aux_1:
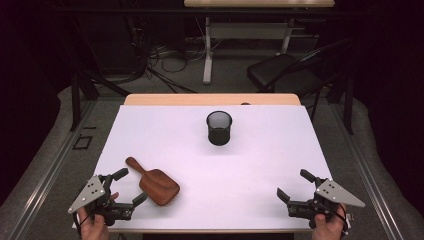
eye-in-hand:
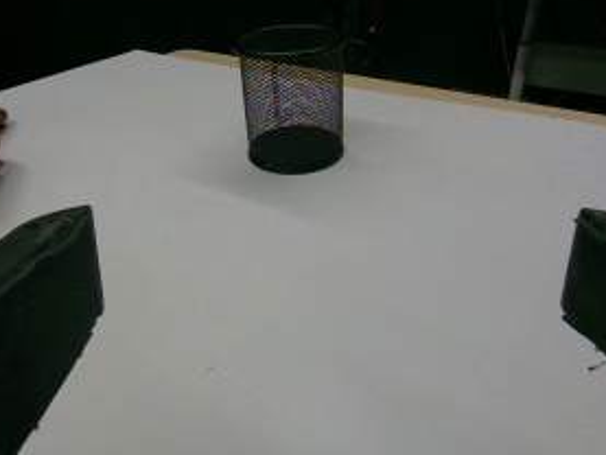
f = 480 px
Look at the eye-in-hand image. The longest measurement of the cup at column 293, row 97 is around 12.7 cm.
